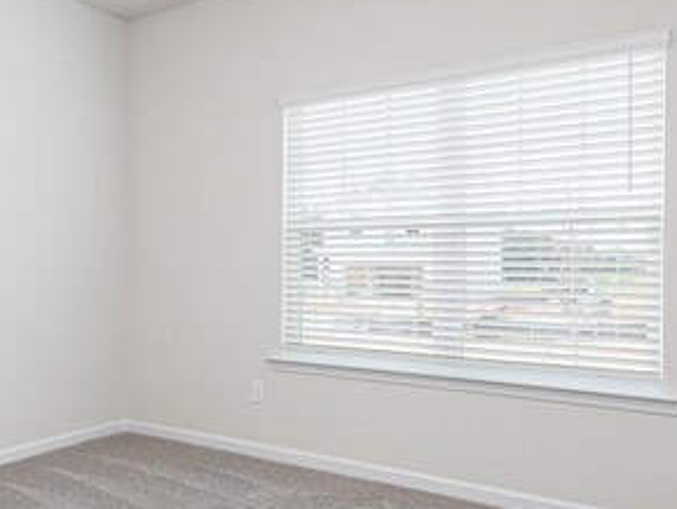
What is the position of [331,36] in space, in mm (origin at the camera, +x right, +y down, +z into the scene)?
(-59, -1200, 3954)

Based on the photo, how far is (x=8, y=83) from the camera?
379cm

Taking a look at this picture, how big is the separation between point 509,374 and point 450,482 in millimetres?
615

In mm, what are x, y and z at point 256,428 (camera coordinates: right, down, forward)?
(-501, 1031, 4164)

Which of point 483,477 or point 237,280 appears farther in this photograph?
point 237,280

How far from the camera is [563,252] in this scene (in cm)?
341

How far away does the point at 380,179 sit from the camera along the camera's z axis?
3.89 m

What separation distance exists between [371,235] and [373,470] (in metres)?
1.24

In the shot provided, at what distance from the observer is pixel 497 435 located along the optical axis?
11.4 feet

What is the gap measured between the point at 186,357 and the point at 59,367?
0.79 metres

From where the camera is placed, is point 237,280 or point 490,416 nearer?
point 490,416

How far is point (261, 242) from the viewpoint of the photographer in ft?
13.8

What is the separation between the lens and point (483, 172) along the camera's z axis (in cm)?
360

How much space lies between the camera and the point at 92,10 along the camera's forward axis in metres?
4.39

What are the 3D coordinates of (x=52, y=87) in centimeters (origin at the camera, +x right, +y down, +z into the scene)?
(-174, -102, 409)

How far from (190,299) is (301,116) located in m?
1.34

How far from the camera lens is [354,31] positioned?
3.89 metres

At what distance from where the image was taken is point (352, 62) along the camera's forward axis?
3.90 m

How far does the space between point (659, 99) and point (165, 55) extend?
2849mm

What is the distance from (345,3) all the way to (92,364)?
2.68 metres
